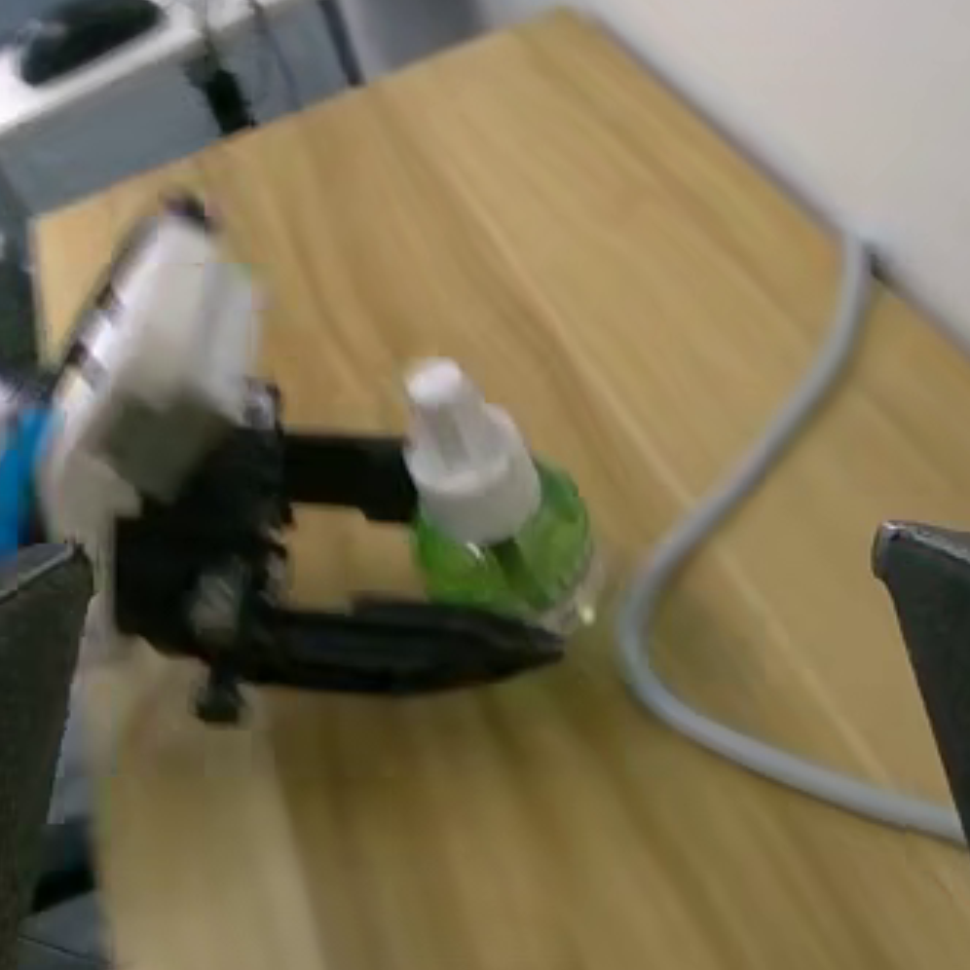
Query: Is the small white cap more than 0.02 metres in width?
Result: Yes.
Query: How far is the small white cap from where the picture was taken? Round it.
Result: 0.30 metres.
Query: Depth estimate for the green bottle, please. Round it.
Result: 0.31 metres.
